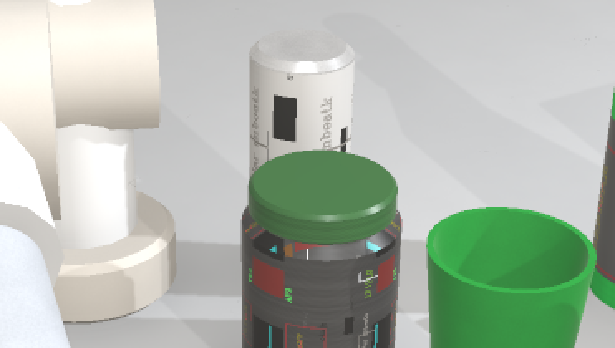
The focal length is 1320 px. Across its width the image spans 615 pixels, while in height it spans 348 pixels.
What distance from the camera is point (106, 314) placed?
676 millimetres

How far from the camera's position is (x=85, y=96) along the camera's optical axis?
2.076 feet

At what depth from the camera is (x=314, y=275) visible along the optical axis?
58.6 cm

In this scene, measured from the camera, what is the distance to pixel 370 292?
598 millimetres

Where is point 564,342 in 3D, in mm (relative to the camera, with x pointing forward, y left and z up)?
(533, -104, -68)

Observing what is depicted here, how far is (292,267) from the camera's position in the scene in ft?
1.925

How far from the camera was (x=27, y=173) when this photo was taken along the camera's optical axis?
38.9 cm

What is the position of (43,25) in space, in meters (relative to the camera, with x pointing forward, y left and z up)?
(0.409, 0.081, 0.045)

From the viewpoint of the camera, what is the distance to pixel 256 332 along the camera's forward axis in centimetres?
61.7

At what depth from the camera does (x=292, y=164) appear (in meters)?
0.620

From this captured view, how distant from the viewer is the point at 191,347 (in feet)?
2.178
